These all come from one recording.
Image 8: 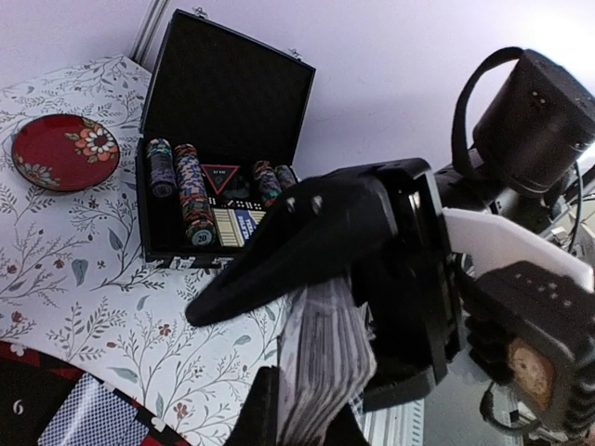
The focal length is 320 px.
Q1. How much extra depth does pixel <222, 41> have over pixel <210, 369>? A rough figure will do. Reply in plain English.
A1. That's about 15 cm.

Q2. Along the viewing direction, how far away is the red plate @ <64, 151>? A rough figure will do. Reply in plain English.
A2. The red plate @ <64, 151> sits about 35 cm away.

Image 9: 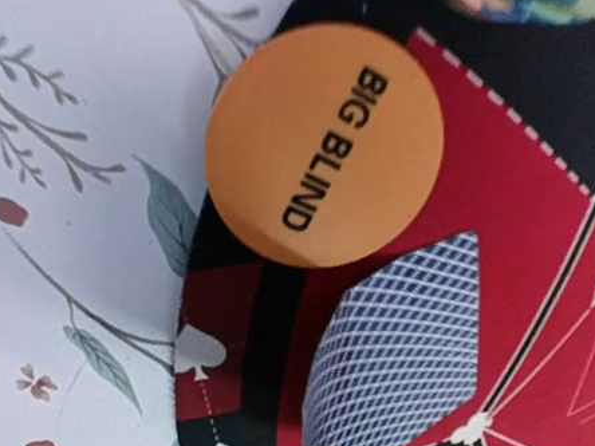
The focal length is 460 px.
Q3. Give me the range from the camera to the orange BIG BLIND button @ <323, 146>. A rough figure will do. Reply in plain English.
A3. The depth is 9 cm.

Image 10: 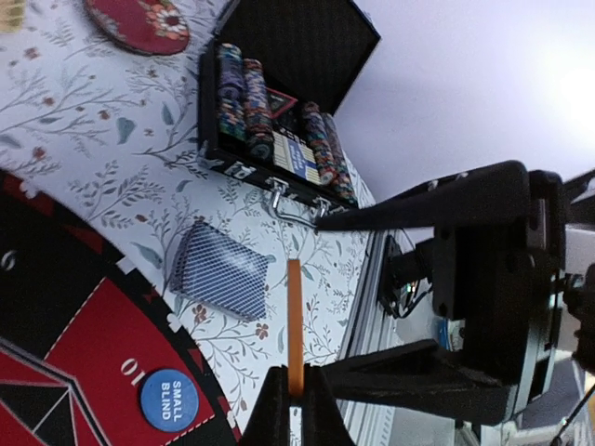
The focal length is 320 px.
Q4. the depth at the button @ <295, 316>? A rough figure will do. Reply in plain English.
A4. 8 cm.

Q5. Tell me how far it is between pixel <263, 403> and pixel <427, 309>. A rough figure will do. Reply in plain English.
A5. My estimate is 76 cm.

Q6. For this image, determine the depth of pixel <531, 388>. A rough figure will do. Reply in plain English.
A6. That's 10 cm.

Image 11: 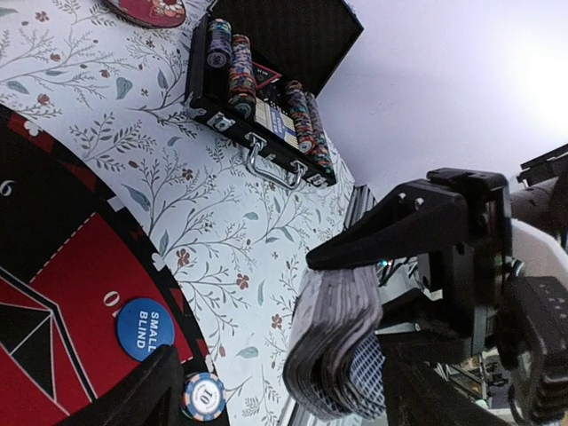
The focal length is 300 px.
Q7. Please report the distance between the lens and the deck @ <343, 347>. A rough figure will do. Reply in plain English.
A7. Close to 9 cm.

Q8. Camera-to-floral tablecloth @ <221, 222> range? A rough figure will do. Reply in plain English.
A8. The depth is 31 cm.

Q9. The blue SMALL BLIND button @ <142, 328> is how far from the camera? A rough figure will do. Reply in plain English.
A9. Around 19 cm.

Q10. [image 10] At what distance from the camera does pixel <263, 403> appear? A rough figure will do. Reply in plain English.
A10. Roughly 7 cm from the viewpoint.

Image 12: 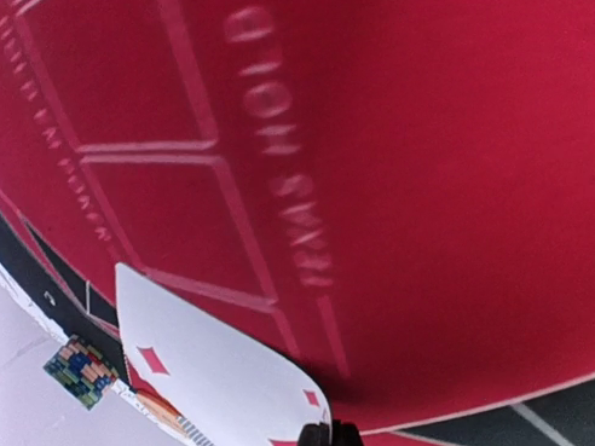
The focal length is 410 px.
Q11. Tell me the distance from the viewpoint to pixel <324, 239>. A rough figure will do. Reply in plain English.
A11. Somewhere near 7 cm.

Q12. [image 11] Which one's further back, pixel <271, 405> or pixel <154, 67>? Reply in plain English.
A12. Farther: pixel <154, 67>

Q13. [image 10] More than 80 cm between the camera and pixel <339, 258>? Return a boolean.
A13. false

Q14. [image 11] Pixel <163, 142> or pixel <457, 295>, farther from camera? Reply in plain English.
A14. My answer is pixel <163, 142>.

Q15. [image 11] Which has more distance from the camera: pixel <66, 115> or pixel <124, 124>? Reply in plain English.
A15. Farther: pixel <124, 124>

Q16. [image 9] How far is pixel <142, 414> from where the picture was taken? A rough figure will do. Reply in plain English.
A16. Close to 11 cm.

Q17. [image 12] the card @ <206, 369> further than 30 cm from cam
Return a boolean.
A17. false

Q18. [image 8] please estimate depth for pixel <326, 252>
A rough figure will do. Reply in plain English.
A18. Around 10 cm.

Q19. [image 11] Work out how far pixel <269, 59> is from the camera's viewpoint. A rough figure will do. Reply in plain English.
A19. Around 50 cm.

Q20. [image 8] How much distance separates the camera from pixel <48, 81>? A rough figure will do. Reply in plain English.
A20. Around 41 cm.

